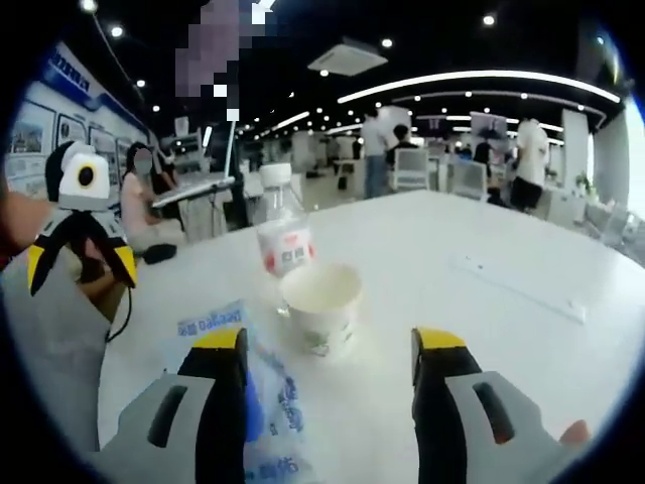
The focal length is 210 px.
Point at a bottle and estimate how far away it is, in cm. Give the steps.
Location: (280, 221)
Edges: (256, 225), (306, 213)
Apparent size = √((306 − 256)² + (225 − 213)²) = 51 px
True size ≈ 5.4 cm
Depth = focal length × true size ÷ apparent size = 210 × 5.4 ÷ 51 = 22.2 cm
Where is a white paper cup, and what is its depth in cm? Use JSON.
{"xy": [320, 292], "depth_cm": 18.0}
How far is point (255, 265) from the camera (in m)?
0.375
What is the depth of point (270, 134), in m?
4.530
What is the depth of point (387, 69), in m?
3.078
